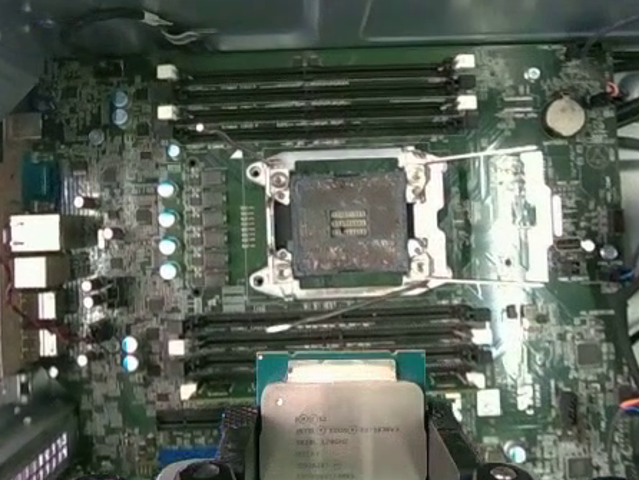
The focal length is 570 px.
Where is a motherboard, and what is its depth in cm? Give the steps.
Position in the image: (383, 198)
Edges: (72, 269), (622, 269)
Span in pixels = 622 - 72 = 550 px
True span ≈ 28.1 cm
Depth = focal length × true span / span in pixels = 570 × 28.1 / 550 = 29.1 cm
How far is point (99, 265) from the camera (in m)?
0.291
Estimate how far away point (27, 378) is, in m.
0.266
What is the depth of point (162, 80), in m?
0.287
